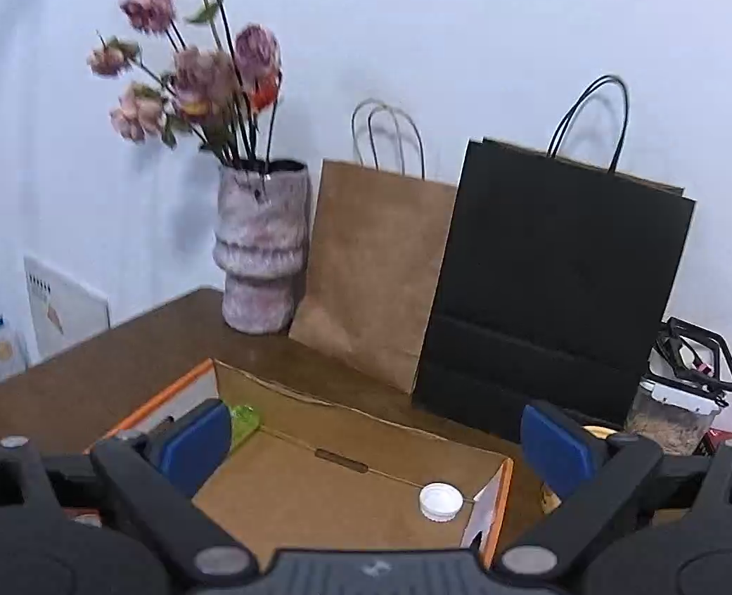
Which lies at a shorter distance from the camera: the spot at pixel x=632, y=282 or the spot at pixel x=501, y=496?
The spot at pixel x=501, y=496.
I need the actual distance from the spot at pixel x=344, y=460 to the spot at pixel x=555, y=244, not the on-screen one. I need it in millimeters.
About 316mm.
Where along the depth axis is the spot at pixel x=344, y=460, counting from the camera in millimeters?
About 534mm.
